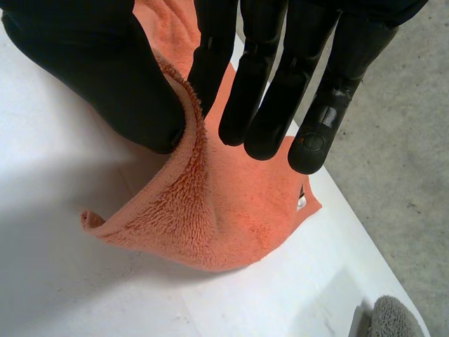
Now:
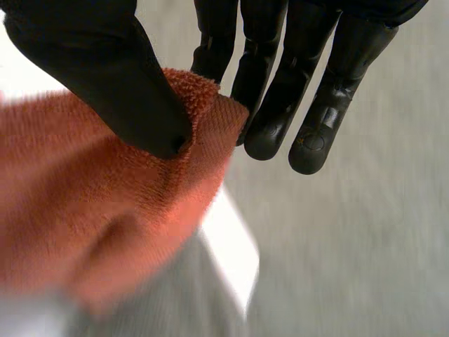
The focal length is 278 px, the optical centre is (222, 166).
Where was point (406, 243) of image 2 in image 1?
out of view
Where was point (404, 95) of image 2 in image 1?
out of view
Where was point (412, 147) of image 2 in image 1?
out of view
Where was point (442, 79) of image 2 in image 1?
out of view
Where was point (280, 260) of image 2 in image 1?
out of view
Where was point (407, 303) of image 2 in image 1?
out of view
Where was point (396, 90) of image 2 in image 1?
out of view
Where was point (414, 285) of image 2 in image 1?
out of view
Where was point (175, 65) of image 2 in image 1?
hidden
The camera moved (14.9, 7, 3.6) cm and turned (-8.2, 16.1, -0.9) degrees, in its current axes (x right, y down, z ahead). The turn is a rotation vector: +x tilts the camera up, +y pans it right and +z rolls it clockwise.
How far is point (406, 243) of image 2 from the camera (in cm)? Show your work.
Same point in image 1: out of view, so can't triangulate
Estimated depth ≈ 58.4 cm
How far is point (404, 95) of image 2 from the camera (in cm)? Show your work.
Same point in image 1: out of view, so can't triangulate
Estimated depth ≈ 52.4 cm
